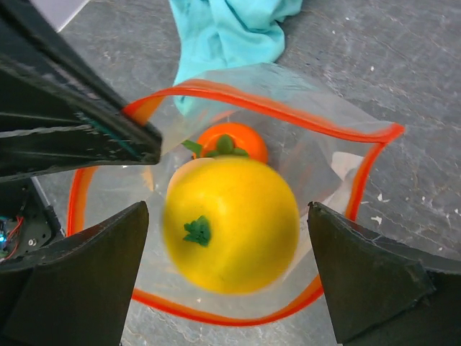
Does the yellow lemon at column 231, row 216 need to move down or up in the image so that it reaches the teal cloth at column 225, row 34?
=> up
do the fingertips undershoot the teal cloth at column 225, row 34 when the gripper goes 50 centimetres forward? Answer yes or no.
=> no
Does the yellow lemon at column 231, row 216 lie farther from the camera than the teal cloth at column 225, row 34, or closer to it?
=> closer
